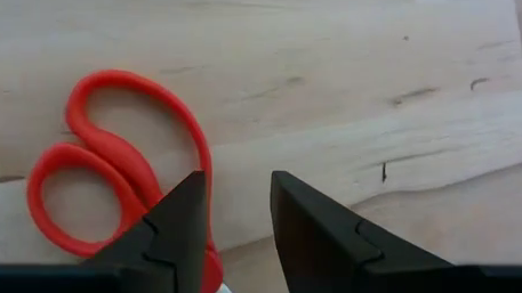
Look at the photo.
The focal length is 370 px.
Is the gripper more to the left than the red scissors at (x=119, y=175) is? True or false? false
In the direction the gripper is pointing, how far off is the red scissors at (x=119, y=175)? 0.5 cm
